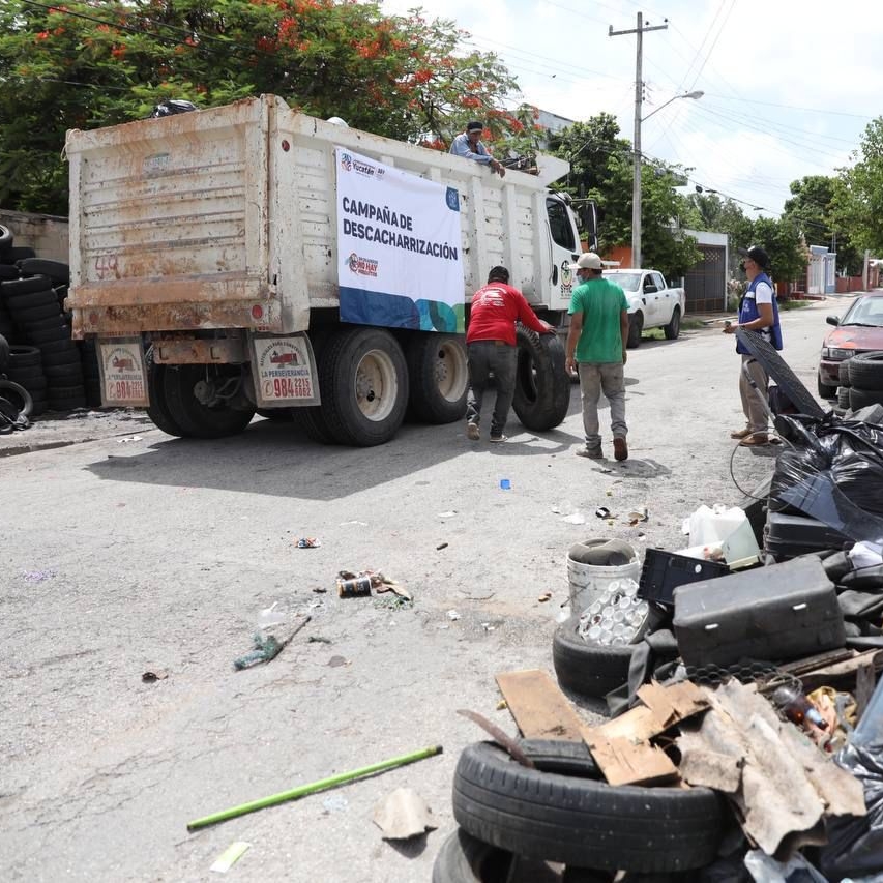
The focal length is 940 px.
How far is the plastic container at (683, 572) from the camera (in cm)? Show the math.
Opposite edges: (644, 553), (729, 571)
Physical size ≈ 37.3 cm
Size in pixels = √((729 − 644)² + (571 − 553)²) = 87 px
Depth = focal length × physical size ÷ size in pixels = 940 × 37.3 ÷ 87 = 403.0 cm
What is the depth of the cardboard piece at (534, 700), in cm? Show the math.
Opposite edges: (496, 675), (581, 739)
Physical size ≈ 37.5 cm
Size in pixels = √((581 − 496)² + (739 − 675)²) = 106 px
Depth = focal length × physical size ÷ size in pixels = 940 × 37.5 ÷ 106 = 332.5 cm
